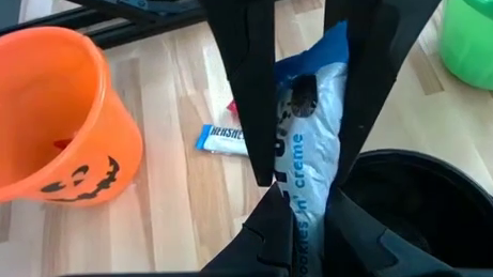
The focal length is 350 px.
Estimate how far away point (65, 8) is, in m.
0.53
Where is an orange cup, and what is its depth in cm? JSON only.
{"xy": [41, 139], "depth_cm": 38.1}
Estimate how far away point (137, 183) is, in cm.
39.3
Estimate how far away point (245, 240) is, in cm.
6.9
